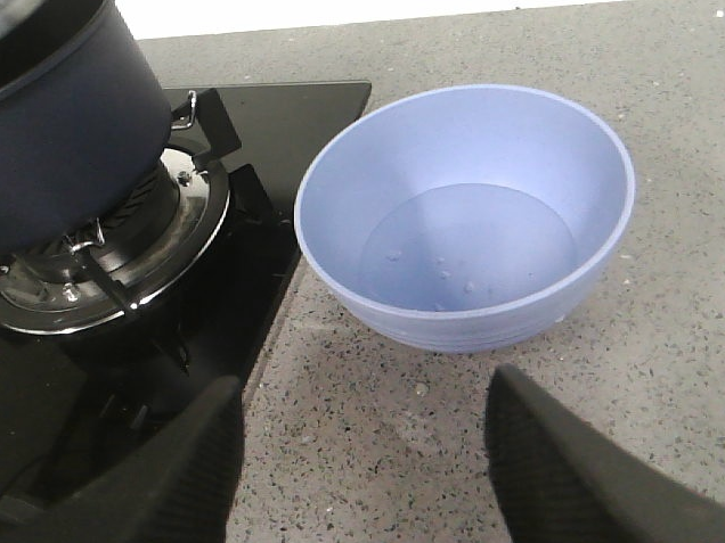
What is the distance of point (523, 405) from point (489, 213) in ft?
0.757

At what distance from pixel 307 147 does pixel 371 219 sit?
12.4 cm

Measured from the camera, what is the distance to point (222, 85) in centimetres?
49.3

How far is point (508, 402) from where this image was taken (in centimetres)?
10.0

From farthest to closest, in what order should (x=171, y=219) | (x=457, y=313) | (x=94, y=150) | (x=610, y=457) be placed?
(x=171, y=219)
(x=94, y=150)
(x=457, y=313)
(x=610, y=457)

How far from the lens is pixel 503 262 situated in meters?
0.297

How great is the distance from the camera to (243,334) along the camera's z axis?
312mm

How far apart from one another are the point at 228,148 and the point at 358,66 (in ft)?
0.478

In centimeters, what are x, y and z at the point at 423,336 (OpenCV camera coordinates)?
(2.5, 2.6, 22.5)

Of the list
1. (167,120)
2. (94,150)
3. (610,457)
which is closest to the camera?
(610,457)

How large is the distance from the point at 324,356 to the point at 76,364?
5.72 inches

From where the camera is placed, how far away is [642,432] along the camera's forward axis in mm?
236

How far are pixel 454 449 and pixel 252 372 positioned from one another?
0.370ft

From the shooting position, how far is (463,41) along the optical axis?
45.9cm

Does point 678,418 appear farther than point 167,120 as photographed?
No

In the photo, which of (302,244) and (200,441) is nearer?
(200,441)

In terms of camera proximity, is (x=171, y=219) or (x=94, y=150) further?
(x=171, y=219)

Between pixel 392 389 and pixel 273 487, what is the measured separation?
70 millimetres

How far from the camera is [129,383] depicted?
30.7 cm

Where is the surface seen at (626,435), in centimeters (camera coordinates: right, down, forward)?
(11.1, 6.9, 23.6)

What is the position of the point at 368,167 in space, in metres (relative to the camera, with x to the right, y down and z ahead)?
(0.003, -0.056, 0.299)

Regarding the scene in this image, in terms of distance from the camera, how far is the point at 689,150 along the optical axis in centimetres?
32.9

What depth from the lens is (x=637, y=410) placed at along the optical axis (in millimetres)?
242
